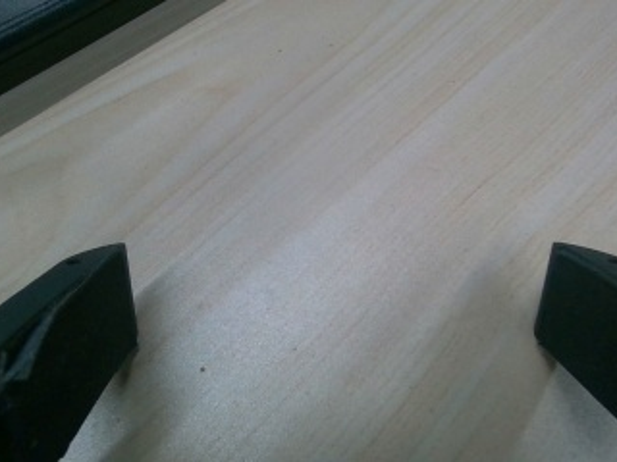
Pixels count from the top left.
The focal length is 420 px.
pixel 519,68 depth ... 17.3 cm
pixel 349,353 depth ... 12.2 cm
lens-to-pixel 604,101 distance ... 16.4 cm
depth of pixel 272,81 ... 16.6 cm
more remote of pixel 413,185 and pixel 214,432 ... pixel 413,185
